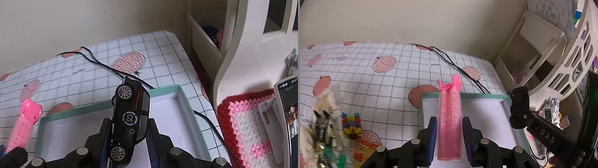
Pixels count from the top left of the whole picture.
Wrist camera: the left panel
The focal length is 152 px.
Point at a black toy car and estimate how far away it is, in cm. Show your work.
Pixel: (129, 126)
Endpoints: (112, 123), (147, 126)
Apparent size = √((147 - 112)² + (126 - 123)²) = 35 px
Real size ≈ 2.5 cm
Depth = focal length · real size / apparent size = 152 · 2.5 / 35 = 10.9 cm
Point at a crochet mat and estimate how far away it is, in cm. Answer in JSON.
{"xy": [240, 131], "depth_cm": 17.5}
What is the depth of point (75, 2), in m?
0.358
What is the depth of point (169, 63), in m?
0.288
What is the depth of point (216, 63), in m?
0.275
